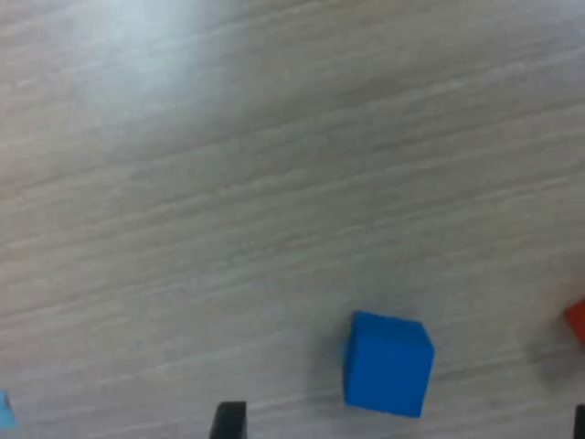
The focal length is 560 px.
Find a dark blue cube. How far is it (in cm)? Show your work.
Pixel: (390, 351)
Opposite edges: (379, 410), (396, 318)
Span in pixels = √((396 - 379)² + (410 - 318)²) = 94 px
True span ≈ 3.3 cm
Distance from the camera = focal length × true span / span in pixels = 560 × 3.3 / 94 = 19.7 cm
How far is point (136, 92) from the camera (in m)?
0.20
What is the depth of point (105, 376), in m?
0.22
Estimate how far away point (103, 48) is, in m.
0.20
